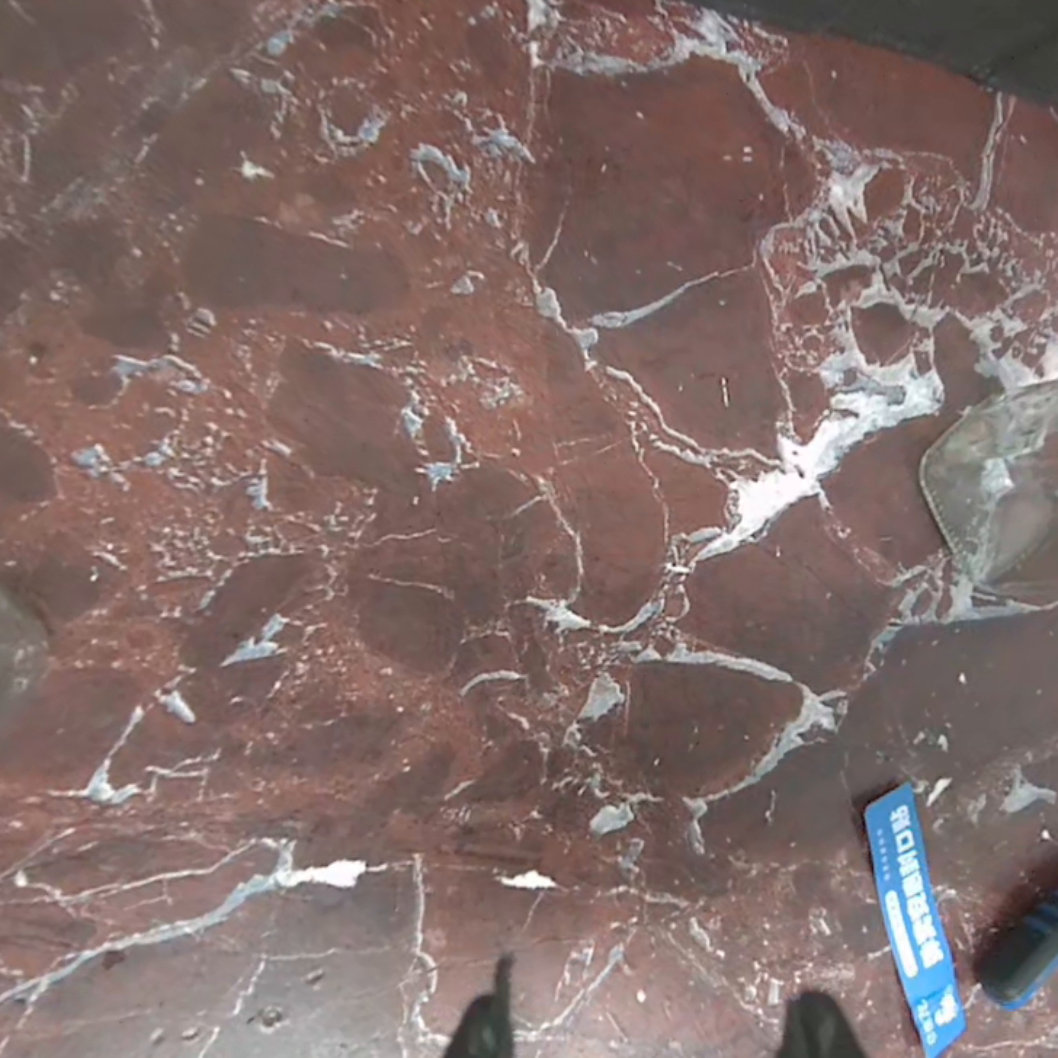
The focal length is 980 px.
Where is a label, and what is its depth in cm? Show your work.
Location: (907, 897)
Edges: (885, 796), (944, 1049)
Size in pixels = sqrt((944 - 885)^2 + (1049 - 796)^2) = 260 px
Physical size ≈ 8.0 cm
Distance from the camera = focal length * physical size / size in pixels = 980 * 8.0 / 260 = 30.2 cm
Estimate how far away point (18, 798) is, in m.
0.22
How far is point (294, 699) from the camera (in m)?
0.24
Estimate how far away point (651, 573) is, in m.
0.29
